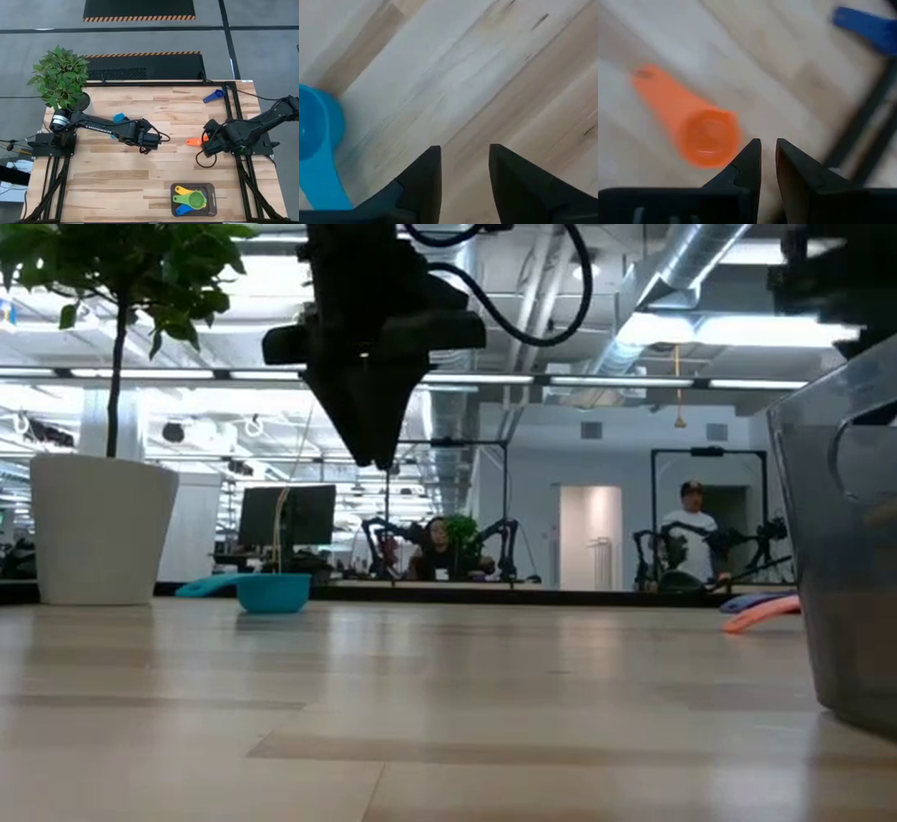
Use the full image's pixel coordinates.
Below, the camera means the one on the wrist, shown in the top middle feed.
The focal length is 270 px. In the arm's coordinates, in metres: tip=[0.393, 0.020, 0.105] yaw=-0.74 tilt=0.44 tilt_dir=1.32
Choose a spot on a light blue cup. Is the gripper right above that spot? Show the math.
Light blue cup: at (299, 127)
Going straight down, the gripper lands at: (483, 138)
Gap right in the image ≈ -0.170 m
Gap up in the image ≈ 0.008 m
Image right, in the arm's axes = (cos(yaw), sin(yaw)) = (cos(-0.74), sin(-0.74)) = (0.738, -0.674)
Image up, in the arm's axes = (-sin(yaw), cos(yaw)) = (0.674, 0.738)
Move = gap right · image right + gap up · image up = -0.170 · (0.738, -0.674) + 0.008 · (0.674, 0.738) = (-0.120, 0.120) m
New position = tip + move = (0.393, 0.020) + (-0.120, 0.120) = (0.273, 0.140) m
Length of the move = √((-0.120)² + 0.120²) = 0.170 m
Lined up (within 0.02 m)? 0.170 ≥ 0.02, so no
